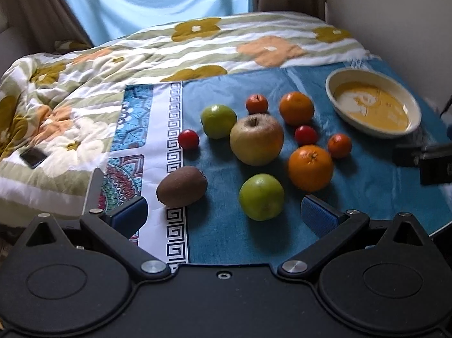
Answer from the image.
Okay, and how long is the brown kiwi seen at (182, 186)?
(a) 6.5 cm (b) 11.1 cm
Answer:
(a) 6.5 cm
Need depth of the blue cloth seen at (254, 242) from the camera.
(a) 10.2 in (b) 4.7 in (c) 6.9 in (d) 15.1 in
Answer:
(a) 10.2 in
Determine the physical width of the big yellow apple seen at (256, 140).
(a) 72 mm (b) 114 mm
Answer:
(a) 72 mm
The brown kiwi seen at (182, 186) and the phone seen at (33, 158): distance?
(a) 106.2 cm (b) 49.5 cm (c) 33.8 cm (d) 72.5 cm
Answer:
(d) 72.5 cm
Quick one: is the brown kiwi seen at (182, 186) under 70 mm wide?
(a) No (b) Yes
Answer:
(b) Yes
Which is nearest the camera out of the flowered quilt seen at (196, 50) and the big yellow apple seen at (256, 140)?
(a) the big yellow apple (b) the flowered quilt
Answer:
(a) the big yellow apple
